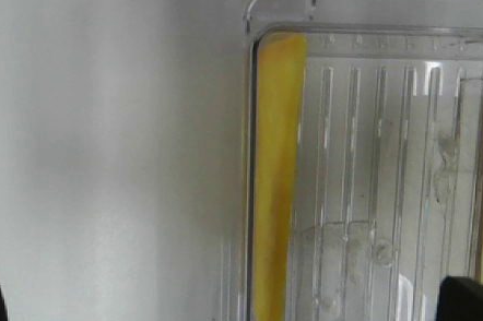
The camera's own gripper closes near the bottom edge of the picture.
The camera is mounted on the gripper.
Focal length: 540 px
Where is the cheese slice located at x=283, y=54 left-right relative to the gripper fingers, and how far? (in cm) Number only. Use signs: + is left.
-1.7
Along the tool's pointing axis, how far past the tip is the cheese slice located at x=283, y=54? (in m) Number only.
0.045
